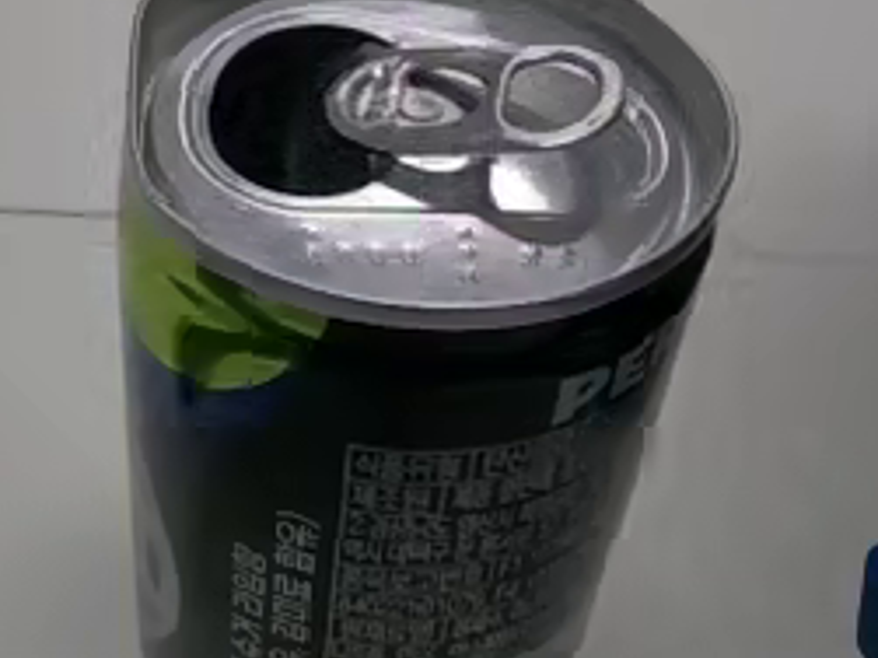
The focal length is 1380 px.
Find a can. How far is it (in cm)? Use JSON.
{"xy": [407, 299], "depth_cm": 9.9}
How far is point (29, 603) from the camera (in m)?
0.194
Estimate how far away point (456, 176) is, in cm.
10.9
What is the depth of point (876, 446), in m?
0.227
